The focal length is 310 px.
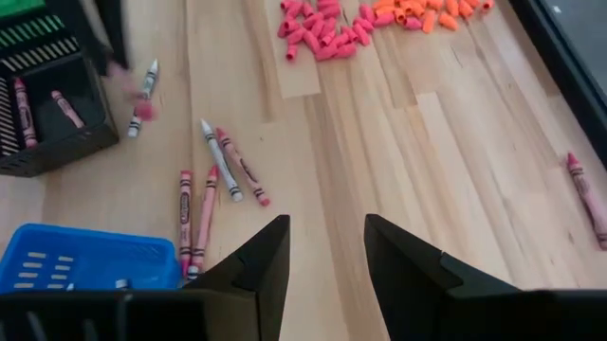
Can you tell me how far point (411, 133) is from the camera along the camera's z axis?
1.008ft

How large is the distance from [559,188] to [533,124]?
6.9 cm

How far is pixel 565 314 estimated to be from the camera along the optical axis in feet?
0.118

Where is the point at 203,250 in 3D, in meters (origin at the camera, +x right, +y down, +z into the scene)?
(-0.082, 0.066, 0.260)

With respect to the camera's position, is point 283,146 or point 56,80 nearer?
point 283,146

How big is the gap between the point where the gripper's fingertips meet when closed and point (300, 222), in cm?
16.7

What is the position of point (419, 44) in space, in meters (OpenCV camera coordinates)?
(0.136, -0.146, 0.349)

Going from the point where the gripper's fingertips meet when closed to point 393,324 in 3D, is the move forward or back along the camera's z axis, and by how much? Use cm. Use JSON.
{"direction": "back", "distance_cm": 2.7}

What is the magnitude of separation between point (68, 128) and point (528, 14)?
1.699 feet

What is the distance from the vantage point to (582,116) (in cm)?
30.9

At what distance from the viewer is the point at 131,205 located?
27.8 centimetres

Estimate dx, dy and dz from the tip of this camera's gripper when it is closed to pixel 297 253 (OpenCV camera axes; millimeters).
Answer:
(-13, 50, 154)

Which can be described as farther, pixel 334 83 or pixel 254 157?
pixel 334 83

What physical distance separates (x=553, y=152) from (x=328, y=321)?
0.272 meters

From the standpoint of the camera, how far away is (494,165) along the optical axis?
0.969 ft

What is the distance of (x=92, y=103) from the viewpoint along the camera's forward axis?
316mm

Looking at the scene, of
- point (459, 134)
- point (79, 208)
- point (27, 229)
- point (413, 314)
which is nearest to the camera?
point (413, 314)

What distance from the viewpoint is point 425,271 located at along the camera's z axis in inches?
2.58

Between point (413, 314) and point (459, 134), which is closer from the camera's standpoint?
point (413, 314)

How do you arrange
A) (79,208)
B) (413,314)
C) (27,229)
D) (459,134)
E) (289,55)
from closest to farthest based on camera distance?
1. (413,314)
2. (27,229)
3. (79,208)
4. (459,134)
5. (289,55)

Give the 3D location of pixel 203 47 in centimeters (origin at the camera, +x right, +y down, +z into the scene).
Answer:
(-10.9, -14.1, 34.4)

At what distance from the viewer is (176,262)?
22.8 cm

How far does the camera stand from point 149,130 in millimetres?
306

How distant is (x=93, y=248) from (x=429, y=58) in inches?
14.63

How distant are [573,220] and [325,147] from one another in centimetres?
23.4

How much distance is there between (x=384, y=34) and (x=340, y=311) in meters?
0.299

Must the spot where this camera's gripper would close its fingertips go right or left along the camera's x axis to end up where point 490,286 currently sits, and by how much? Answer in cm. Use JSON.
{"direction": "right", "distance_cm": 2.6}
